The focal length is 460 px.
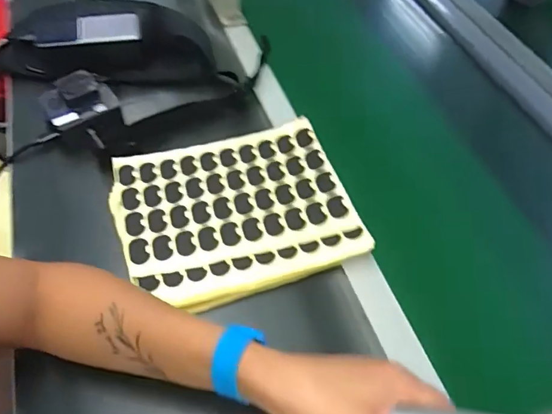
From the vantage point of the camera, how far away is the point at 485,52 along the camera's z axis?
73.8 cm

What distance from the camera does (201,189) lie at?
18.99 inches

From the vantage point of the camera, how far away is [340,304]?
421 mm

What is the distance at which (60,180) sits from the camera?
0.533 meters

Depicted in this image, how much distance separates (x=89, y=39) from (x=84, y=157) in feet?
0.537

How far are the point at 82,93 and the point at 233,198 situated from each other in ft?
0.734

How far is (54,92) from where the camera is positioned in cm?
53.2

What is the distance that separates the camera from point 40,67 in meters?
0.595

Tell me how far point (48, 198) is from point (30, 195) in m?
0.021

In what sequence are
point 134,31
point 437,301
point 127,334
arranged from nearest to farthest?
1. point 127,334
2. point 134,31
3. point 437,301

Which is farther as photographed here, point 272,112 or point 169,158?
point 272,112

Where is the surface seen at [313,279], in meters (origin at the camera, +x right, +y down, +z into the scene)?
(0.034, 0.068, 0.434)

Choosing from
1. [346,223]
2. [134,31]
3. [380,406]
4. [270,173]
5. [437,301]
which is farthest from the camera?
[437,301]

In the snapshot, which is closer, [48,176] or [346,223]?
[346,223]

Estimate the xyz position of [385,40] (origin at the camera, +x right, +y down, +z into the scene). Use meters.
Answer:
(0.226, -0.349, 0.999)

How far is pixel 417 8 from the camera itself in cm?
88.0

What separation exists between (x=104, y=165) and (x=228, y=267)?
0.215 metres

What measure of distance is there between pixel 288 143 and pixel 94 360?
30.1 centimetres

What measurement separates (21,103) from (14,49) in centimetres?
7.0

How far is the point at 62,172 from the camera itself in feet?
1.738

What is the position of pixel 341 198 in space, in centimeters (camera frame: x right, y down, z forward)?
(6.5, -0.9, 47.3)

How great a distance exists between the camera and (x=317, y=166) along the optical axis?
0.498 metres

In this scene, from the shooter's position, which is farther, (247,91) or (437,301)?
(437,301)
